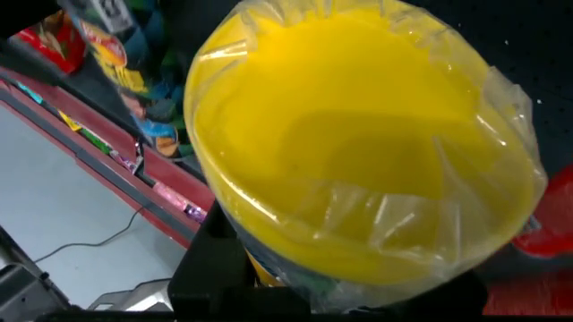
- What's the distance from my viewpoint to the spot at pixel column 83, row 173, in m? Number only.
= 1.319
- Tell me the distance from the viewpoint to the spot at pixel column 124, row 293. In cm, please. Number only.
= 93.5
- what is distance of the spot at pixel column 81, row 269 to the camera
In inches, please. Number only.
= 45.7
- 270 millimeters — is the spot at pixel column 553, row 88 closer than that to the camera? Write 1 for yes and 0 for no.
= 0
